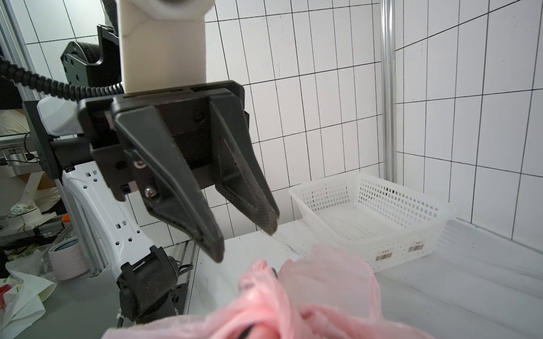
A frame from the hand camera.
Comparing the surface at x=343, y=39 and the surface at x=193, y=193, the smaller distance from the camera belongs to the surface at x=193, y=193.
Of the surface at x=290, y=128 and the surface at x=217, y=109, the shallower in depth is the surface at x=217, y=109.
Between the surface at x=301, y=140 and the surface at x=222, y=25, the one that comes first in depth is the surface at x=222, y=25.
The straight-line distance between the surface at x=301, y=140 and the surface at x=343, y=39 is 334 mm.
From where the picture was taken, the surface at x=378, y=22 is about 691 mm away.
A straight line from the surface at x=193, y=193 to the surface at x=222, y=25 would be 626 mm long.
